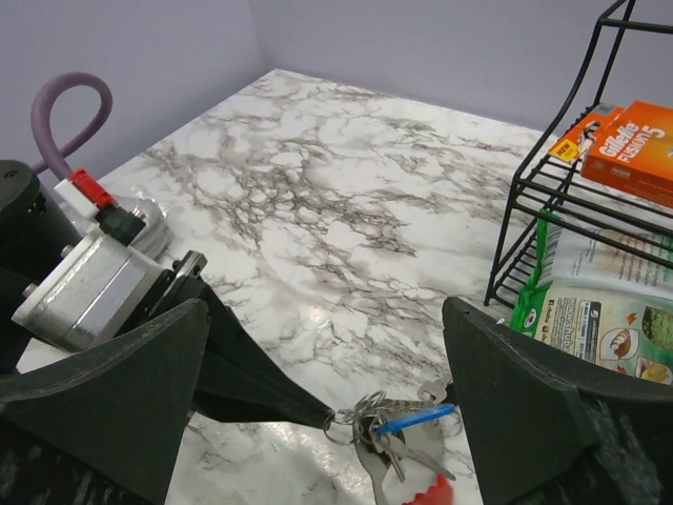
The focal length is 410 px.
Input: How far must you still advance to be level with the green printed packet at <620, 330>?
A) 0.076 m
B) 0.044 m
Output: A
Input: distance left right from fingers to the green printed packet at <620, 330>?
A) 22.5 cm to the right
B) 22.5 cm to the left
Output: A
